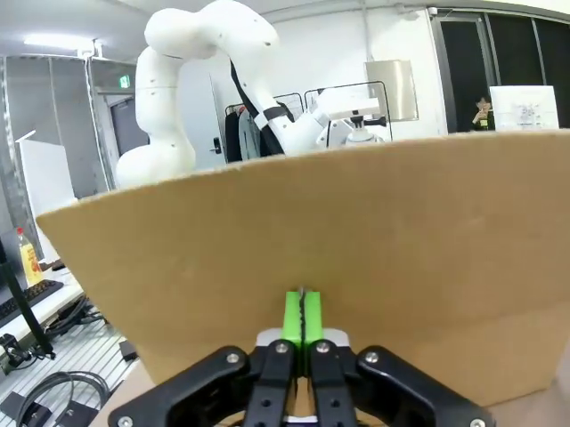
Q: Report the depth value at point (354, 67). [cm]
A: 373.0
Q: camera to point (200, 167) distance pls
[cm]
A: 398.0
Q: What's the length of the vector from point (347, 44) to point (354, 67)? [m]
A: 0.322
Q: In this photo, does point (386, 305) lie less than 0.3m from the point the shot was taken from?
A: yes
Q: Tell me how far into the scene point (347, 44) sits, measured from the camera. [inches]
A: 143.8
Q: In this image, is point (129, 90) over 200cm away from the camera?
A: yes
